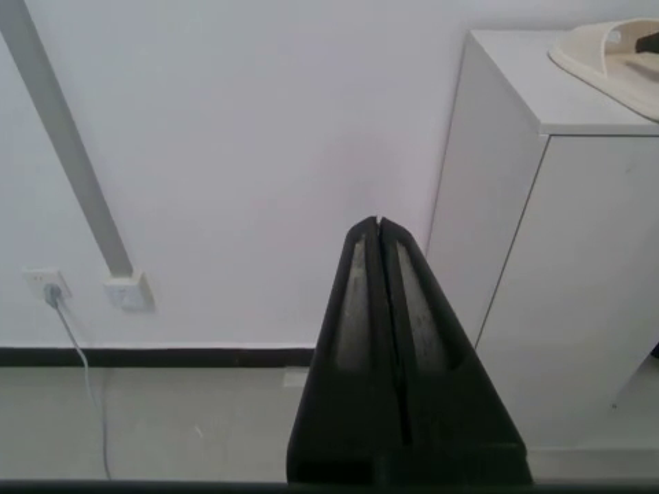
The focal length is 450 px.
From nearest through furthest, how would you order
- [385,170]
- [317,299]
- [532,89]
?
1. [532,89]
2. [385,170]
3. [317,299]

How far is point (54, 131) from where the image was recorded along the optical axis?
564mm

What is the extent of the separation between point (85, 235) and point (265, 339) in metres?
0.360

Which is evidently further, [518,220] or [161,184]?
[161,184]

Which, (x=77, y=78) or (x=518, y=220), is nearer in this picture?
(x=518, y=220)

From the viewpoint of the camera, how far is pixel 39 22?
0.502m

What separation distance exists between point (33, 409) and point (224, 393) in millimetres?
354

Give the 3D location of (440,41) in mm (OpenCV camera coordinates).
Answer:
(129, -240, 519)

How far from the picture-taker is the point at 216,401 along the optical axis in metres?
0.856

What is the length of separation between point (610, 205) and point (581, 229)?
0.097 feet

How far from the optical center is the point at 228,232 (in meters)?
0.688

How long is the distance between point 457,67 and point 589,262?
27.7cm

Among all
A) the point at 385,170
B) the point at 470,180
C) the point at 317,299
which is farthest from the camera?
the point at 317,299

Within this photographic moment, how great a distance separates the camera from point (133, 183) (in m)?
0.630

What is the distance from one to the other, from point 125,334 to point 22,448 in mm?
260

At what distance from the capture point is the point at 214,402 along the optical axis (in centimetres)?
85.6

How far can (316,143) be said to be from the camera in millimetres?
598

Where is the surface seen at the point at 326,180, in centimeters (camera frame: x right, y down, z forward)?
(-0.5, -9.4, 63.3)

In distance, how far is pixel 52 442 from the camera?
80.5 cm

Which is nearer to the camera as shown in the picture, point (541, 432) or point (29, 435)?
point (541, 432)

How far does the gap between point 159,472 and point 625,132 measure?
32.35 inches

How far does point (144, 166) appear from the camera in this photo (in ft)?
2.012

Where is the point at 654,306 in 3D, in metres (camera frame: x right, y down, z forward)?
(0.340, 0.063, 0.453)
